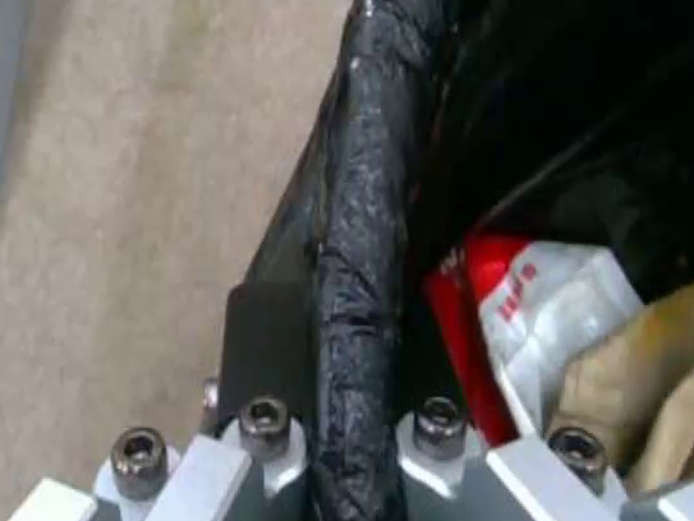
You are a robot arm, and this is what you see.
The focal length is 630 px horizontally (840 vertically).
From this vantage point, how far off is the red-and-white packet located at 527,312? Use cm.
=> 27.1 centimetres
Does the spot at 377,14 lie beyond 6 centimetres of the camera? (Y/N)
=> Y
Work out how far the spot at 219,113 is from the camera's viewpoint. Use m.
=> 0.546 metres
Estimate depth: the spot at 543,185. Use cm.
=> 26.9 centimetres
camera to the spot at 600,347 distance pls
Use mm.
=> 251 millimetres
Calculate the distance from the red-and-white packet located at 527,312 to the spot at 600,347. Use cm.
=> 3.0 centimetres
